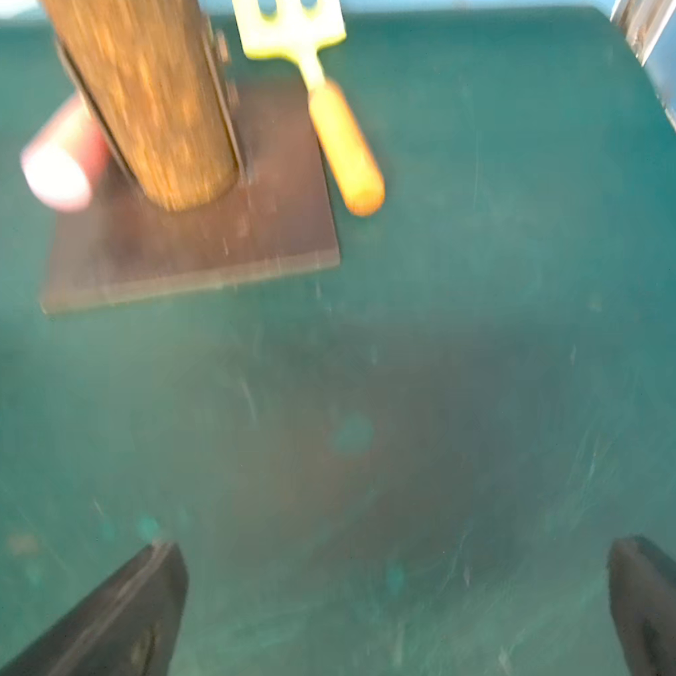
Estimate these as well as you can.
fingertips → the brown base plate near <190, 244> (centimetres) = 20.0
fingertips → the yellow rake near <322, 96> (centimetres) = 26.4
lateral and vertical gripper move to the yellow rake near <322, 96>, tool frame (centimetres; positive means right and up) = [-4.2, 8.1]
